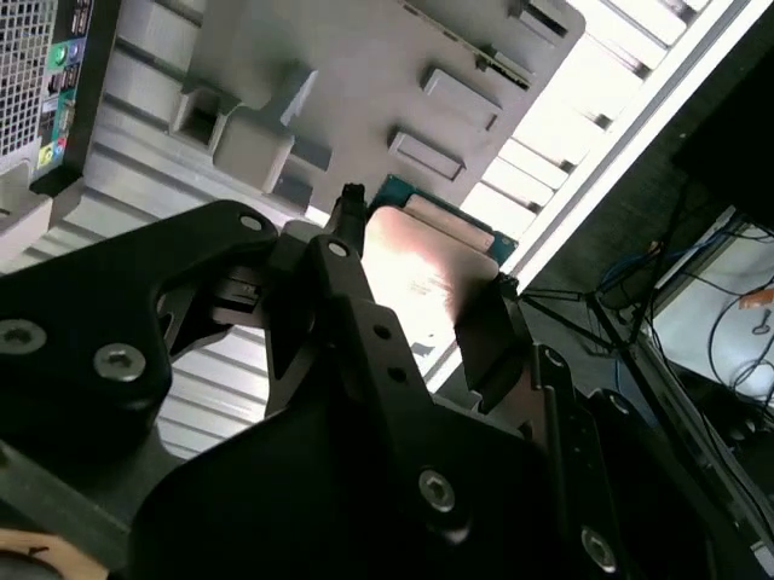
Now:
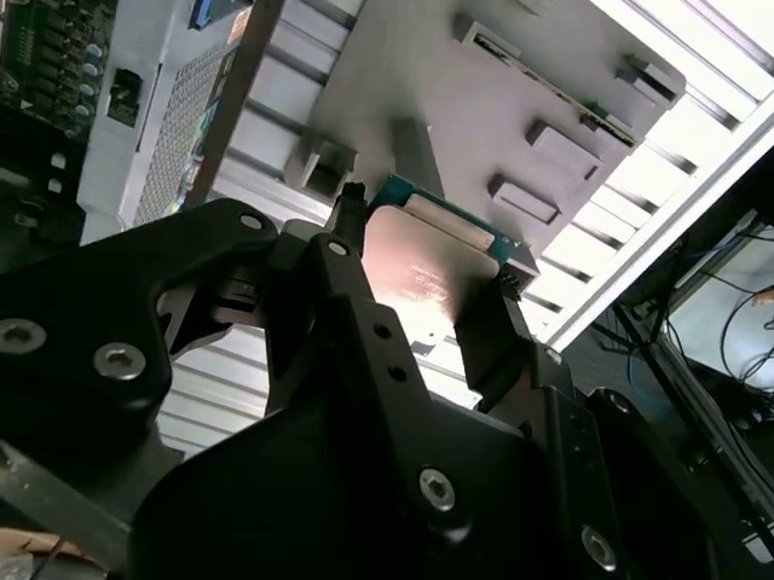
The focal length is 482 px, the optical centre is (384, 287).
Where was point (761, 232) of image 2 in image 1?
[745, 231]
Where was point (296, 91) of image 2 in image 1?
[172, 32]
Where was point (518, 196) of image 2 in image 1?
[416, 148]
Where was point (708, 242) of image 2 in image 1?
[689, 240]
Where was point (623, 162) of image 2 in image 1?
[529, 112]
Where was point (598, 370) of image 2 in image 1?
[585, 376]
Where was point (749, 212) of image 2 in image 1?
[727, 208]
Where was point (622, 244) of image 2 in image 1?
[541, 208]
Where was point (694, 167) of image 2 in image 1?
[610, 121]
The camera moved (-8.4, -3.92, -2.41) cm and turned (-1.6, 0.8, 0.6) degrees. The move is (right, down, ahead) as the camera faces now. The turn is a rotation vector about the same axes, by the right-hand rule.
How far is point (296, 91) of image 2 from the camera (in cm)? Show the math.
In image 1: (172, 32)
Lens distortion: small
Corrected for the turn = (172, 32) rotated by (1.6, -0.8, -0.6) degrees = (158, 15)
Parallax in x = 158 - 296 = -138 px
Pixels from centre = 158 - 384 = -226 px
Depth = (focal length * move right - pixels from centre * move ahead) / parallax = (482 * (-8.4) - (-226) * (-2.41)) / (-138) = (-4048.8 - 544.66) / (-138) = -4593.46 / (-138) = 33.3 cm
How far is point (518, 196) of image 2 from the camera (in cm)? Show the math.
In image 1: (416, 148)
Lens distortion: small
Corrected for the turn = (416, 148) rotated by (1.6, -0.8, -0.6) degrees = (408, 133)
Parallax in x = 408 - 518 = -110 px
Pixels from centre = 408 - 384 = 24 px
Depth = (focal length * move right - pixels from centre * move ahead) / parallax = (482 * (-8.4) - 24 * (-2.41)) / (-110) = (-4048.8 - (-57.84)) / (-110) = -3990.96 / (-110) = 36.3 cm
